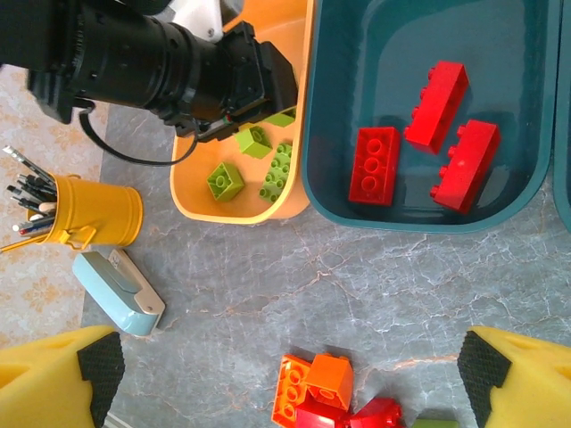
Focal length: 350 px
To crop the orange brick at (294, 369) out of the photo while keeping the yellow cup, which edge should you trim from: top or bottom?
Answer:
Bottom.
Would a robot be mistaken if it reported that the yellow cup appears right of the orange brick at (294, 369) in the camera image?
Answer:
Yes.
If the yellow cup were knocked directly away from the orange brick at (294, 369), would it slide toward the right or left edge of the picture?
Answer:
Left.
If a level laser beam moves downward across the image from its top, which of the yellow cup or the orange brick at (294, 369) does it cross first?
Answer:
The yellow cup.
